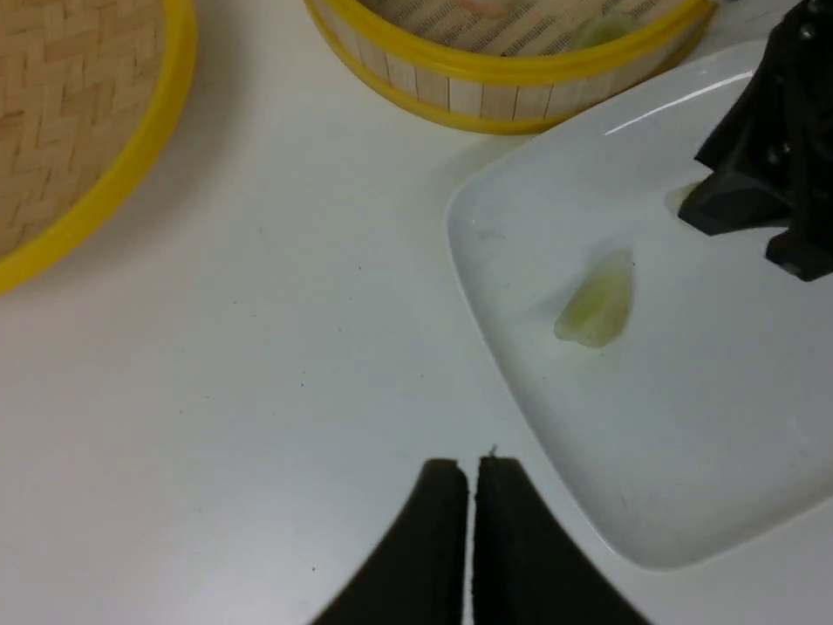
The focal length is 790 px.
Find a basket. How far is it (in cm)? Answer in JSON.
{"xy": [484, 73], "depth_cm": 38.6}
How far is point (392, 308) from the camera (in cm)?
43.0
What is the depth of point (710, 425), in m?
0.42
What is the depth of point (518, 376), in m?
0.42
